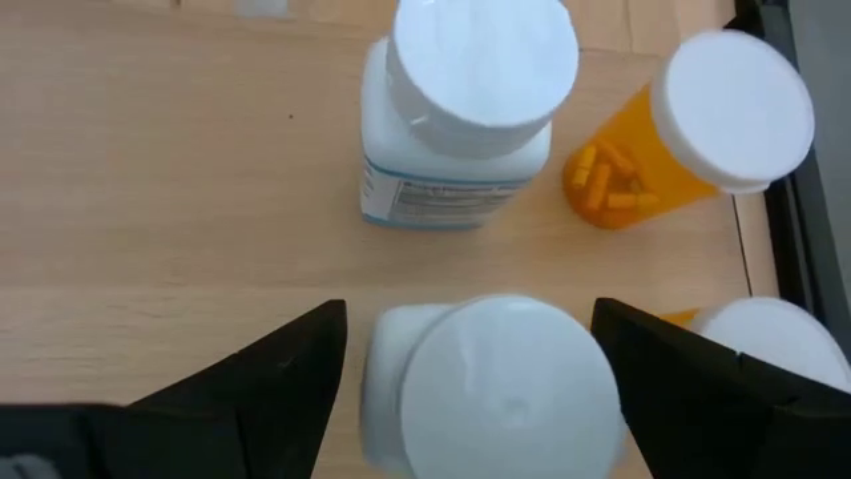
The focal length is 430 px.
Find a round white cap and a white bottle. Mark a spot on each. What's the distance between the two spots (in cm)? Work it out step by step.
Round white cap: pixel (734, 120), depth ≈ 11.0 cm
White bottle: pixel (474, 61), depth ≈ 8.2 cm
Offset in the image plane ≈ 7.1 cm
Depth offset = 11.0 - 8.2 = 2.8 cm
Total distance = √(offset in the image plane² + depth offset²) = √(7.1² + 2.8²) = 7.6 cm
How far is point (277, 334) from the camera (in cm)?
8.3
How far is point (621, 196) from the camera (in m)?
0.15
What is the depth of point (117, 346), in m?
0.14
